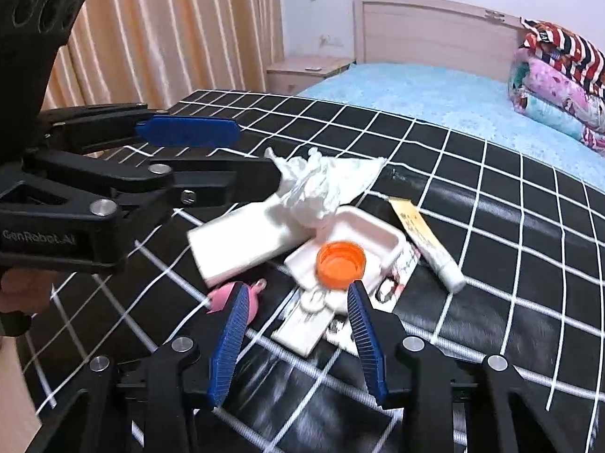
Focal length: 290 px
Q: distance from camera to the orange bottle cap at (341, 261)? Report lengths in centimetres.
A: About 15.9cm from the camera.
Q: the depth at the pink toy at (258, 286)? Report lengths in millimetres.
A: Close to 162mm.
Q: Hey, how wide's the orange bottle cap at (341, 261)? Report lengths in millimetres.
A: Roughly 27mm.
